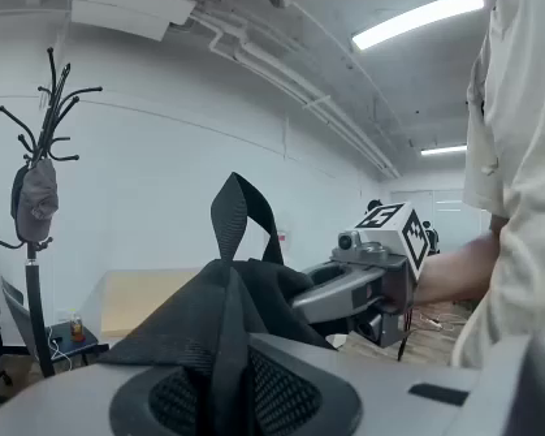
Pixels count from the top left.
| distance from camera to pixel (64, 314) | 87 cm. |
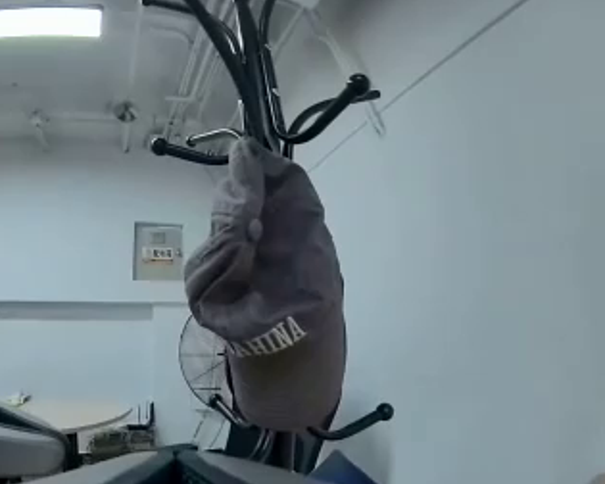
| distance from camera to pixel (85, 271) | 196 cm. |
